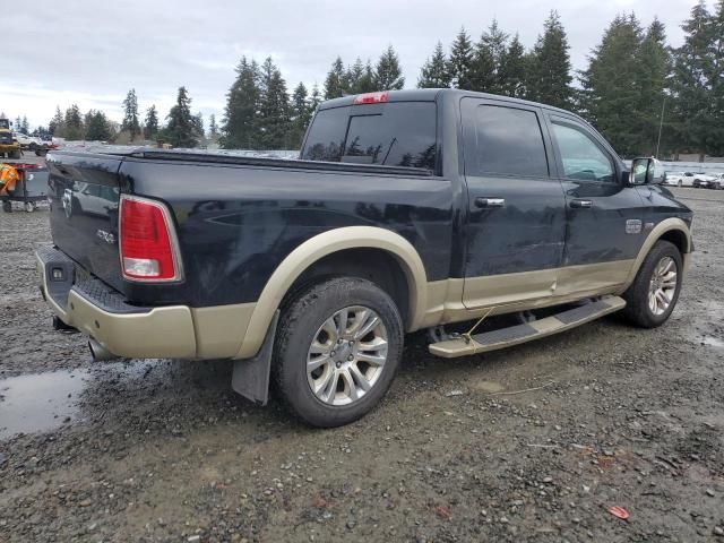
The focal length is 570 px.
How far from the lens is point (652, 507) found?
2654mm

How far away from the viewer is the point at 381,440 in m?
3.19

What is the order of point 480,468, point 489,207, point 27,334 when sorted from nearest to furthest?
point 480,468 < point 489,207 < point 27,334

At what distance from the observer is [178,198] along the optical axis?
2.56 metres

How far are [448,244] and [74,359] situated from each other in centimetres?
290

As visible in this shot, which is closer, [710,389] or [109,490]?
[109,490]

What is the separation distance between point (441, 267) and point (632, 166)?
2.40 m

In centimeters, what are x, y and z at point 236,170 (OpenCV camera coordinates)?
(-60, -49, 276)

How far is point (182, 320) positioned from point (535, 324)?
109 inches

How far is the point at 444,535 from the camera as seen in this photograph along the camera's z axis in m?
2.42

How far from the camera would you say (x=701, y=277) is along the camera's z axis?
7.91 m

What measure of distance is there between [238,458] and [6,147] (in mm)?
41802

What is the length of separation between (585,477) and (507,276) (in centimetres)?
150

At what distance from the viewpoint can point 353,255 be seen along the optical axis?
336cm

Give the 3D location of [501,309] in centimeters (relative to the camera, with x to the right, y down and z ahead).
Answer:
(99, 27, 405)

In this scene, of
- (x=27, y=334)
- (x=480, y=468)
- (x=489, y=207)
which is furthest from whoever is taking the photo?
(x=27, y=334)

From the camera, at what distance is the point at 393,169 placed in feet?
11.1

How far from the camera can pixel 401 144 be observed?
152 inches

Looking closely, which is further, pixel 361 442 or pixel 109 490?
pixel 361 442

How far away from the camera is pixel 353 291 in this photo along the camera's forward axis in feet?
10.4

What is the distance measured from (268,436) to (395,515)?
94 cm

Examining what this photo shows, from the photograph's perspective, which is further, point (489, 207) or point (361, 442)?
point (489, 207)

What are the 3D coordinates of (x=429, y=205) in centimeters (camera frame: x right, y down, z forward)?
(41, -40, 347)
